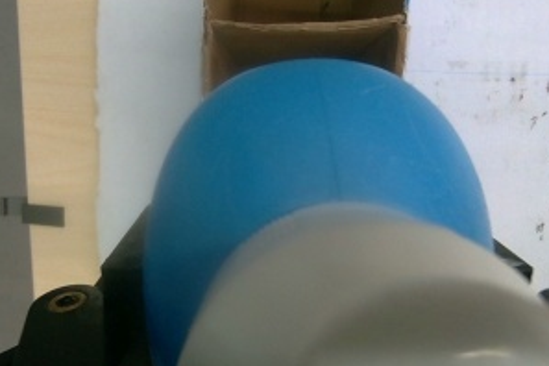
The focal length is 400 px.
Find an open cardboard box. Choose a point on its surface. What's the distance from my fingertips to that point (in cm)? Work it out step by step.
Where the fingertips would meet: at (291, 222), depth ≈ 11.4 cm
Open cardboard box: at (300, 30), depth ≈ 19.9 cm
Forward = object depth − fingertip depth = 19.9 − 11.4 = 8.5 cm
Right of the fingertips ≈ 1.2 cm
Down from the fingertips ≈ -9.0 cm
Total distance = √(forward² + right² + down²) = √(8.5² + 1.2² + (-9.0)²) = 12.4 cm
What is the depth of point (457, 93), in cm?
35.2
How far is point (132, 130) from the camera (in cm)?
37.9
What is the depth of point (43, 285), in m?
0.42
